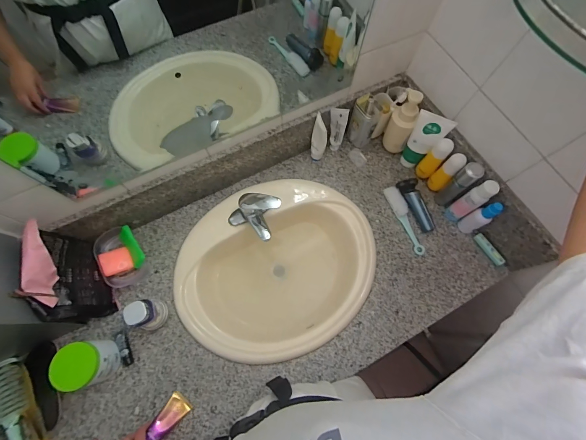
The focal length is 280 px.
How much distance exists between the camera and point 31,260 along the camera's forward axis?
1.792 feet

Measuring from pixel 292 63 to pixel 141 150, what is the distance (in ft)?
1.897

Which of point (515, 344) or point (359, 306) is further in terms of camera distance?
point (359, 306)

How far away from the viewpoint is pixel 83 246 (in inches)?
28.53

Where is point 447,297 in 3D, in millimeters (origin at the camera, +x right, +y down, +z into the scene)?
(393, 196, 718)

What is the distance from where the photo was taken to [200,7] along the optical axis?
4.078 feet

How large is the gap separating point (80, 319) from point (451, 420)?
0.733 m

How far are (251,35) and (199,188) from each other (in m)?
0.626

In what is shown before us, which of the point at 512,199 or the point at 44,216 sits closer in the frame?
the point at 44,216

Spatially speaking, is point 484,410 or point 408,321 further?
point 408,321

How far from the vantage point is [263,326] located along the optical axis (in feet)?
2.733

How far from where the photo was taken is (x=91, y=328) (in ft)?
2.260

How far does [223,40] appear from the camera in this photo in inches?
38.76

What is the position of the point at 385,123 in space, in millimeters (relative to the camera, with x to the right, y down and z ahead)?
(261, -274, 800)

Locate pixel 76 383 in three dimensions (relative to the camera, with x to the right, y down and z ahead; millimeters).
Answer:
(-434, 326, 566)

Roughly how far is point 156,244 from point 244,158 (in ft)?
1.088

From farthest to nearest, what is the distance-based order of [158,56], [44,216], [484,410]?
1. [158,56]
2. [44,216]
3. [484,410]

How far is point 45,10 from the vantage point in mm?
749

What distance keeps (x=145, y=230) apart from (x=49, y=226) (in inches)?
7.98

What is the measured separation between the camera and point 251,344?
68.0 cm

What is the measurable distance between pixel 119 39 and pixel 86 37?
83 mm

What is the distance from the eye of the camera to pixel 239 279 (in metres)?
0.826

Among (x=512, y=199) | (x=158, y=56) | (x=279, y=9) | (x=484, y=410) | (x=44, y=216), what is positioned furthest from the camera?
(x=279, y=9)
